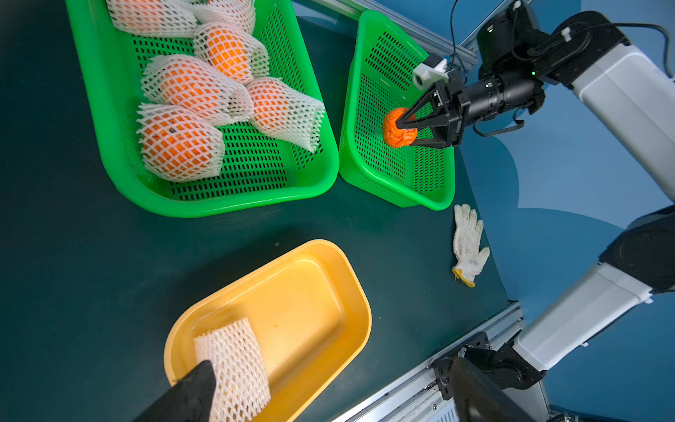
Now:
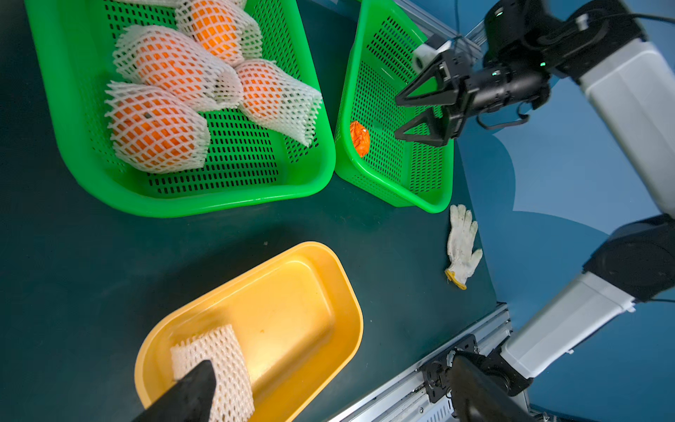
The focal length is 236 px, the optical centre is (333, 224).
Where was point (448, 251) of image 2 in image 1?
[454, 250]
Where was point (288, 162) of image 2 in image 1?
[295, 168]
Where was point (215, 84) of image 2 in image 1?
[229, 102]
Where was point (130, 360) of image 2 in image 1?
[157, 350]
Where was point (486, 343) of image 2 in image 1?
[498, 341]
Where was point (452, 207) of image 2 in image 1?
[457, 207]
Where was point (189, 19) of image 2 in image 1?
[205, 47]
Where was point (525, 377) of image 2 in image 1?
[538, 369]
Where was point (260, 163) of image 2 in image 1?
[270, 170]
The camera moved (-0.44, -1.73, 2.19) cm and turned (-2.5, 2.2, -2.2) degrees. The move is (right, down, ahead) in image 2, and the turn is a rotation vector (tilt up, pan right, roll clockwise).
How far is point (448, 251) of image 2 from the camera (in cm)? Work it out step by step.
Match in image 1: (454, 250)
Lens distortion: small
Without the rotation = (454, 250) rotated by (2.5, -2.2, 2.2) degrees = (441, 244)
Disparity in x = 441 − 448 = -7 px, too small to triangulate
Depth ≈ 57.6 cm
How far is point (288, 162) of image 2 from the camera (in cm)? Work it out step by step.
Match in image 1: (295, 168)
Lens distortion: small
Without the rotation = (295, 168) rotated by (2.5, -2.2, 2.2) degrees = (288, 155)
Disparity in y = 155 − 162 = -7 px, too small to triangulate
Depth ≈ 37.0 cm
